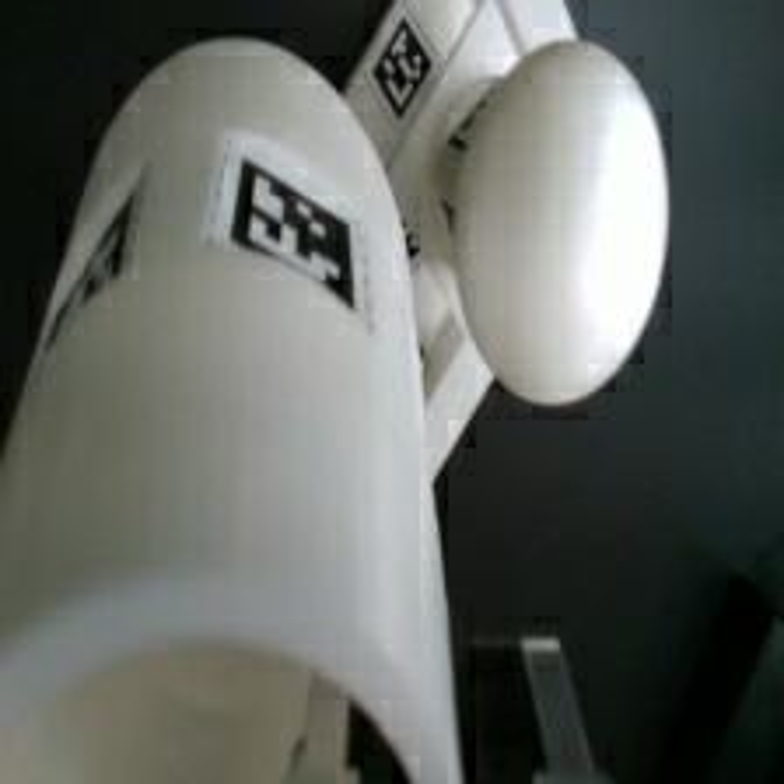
(1) the white bulb, width
In centimetres, please. Answer in a sentence.
Solution: The white bulb is approximately 5.4 cm in width.
(2) how far away is the white bulb from the camera in this shot
In centimetres, please. Answer in a sentence.
Solution: From the viewpoint of this photo, the white bulb is 14.0 cm away.
